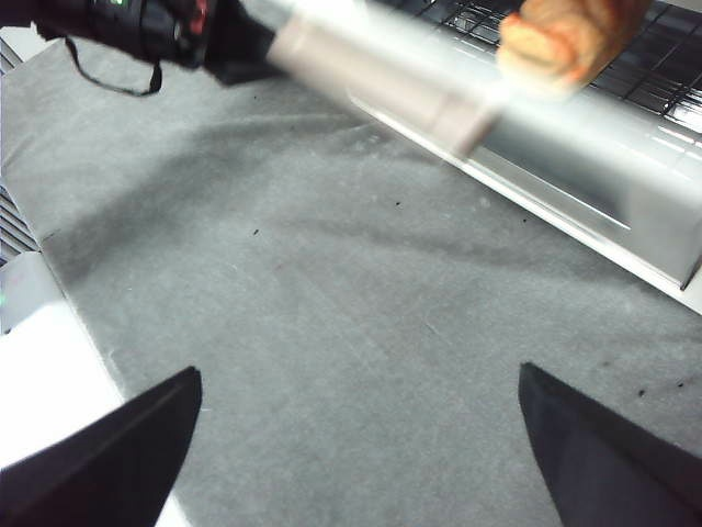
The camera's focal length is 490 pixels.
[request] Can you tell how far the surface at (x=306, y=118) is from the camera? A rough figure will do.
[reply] about 0.48 metres
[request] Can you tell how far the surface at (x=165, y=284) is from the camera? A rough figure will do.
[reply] about 0.41 metres
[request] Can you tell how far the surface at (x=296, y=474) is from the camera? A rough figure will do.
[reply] about 0.31 metres
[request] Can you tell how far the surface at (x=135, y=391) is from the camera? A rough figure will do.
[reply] about 0.37 metres
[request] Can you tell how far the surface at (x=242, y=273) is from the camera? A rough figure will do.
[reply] about 0.40 metres
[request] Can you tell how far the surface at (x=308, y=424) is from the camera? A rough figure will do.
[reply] about 0.32 metres
